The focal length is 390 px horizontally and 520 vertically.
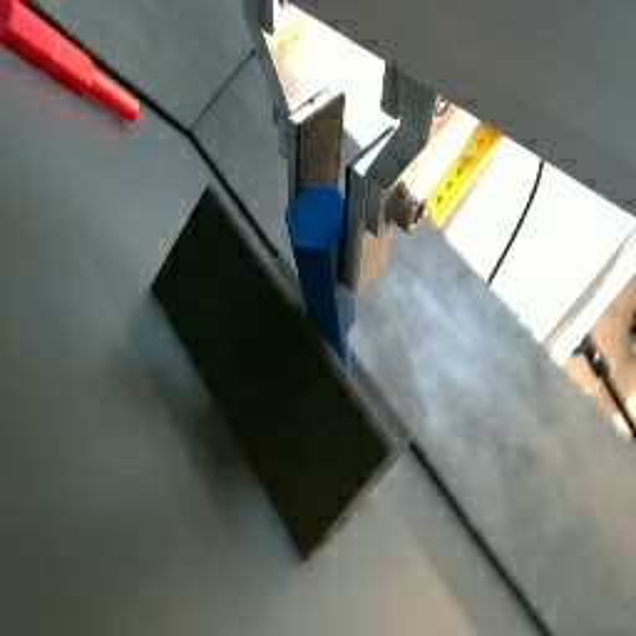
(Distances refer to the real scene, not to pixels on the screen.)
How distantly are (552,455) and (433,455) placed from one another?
0.12 meters

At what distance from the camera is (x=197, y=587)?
4.13 inches

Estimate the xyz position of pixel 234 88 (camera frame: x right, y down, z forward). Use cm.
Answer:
(-10.7, -24.8, 54.9)

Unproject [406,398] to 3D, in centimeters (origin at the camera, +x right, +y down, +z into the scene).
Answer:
(9.2, 5.6, 37.5)

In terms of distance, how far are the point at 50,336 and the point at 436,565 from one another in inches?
8.76

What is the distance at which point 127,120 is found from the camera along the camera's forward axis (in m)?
0.33

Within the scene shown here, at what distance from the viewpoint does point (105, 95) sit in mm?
299

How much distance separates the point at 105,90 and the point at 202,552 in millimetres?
290

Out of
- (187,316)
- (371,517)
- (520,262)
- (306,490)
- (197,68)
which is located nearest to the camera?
(306,490)

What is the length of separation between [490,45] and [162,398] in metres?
0.13

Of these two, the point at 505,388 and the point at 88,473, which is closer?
the point at 88,473

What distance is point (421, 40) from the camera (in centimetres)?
7.1

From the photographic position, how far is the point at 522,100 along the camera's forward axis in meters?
0.06

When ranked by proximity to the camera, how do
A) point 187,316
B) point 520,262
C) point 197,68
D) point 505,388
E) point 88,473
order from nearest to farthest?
point 88,473 → point 187,316 → point 505,388 → point 197,68 → point 520,262

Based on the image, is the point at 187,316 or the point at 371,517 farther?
the point at 371,517

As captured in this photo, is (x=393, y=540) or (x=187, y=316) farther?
(x=393, y=540)

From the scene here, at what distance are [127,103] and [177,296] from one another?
8.01 inches

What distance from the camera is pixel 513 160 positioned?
53.8cm

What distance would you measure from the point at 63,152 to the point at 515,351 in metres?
0.43

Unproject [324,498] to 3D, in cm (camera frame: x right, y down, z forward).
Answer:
(0.5, 5.0, 14.5)

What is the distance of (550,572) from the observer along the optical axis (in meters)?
0.32

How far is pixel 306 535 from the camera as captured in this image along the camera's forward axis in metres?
0.15

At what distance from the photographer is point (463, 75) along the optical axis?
0.224 feet
